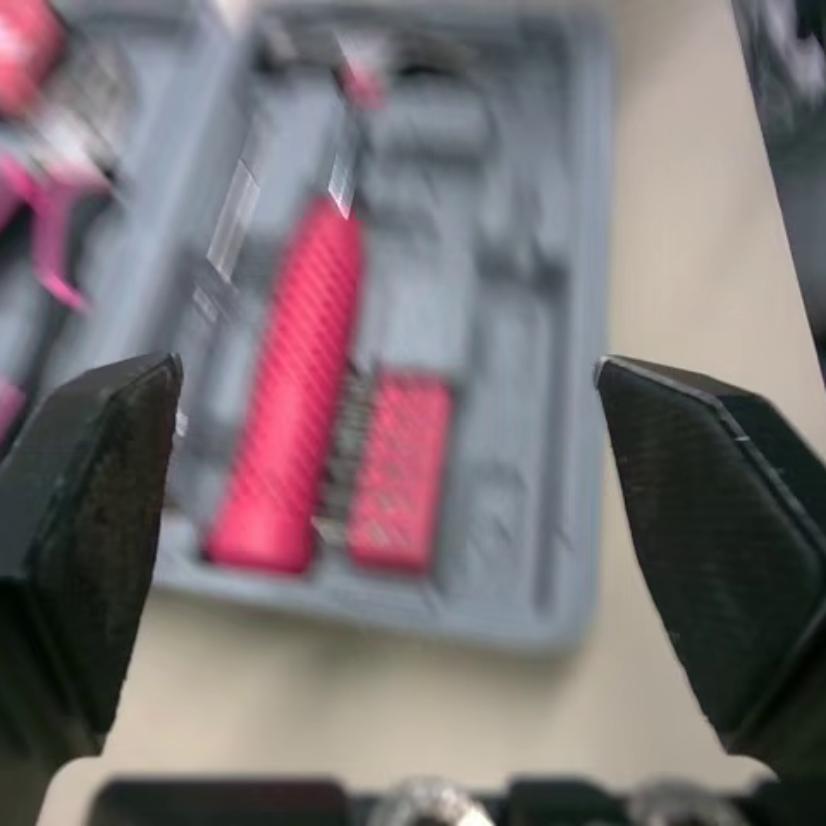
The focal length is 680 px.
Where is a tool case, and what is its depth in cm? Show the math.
Pixel: (484, 291)
Opposite edges: (84, 319), (604, 329)
Apparent span = sqrt((604 - 84)^2 + (329 - 319)^2) = 520 px
True span ≈ 13.5 cm
Distance = focal length * true span / apparent span = 680 * 13.5 / 520 = 17.7 cm
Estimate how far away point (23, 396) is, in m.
0.176
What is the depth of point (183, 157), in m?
0.190
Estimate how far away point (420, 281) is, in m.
0.187
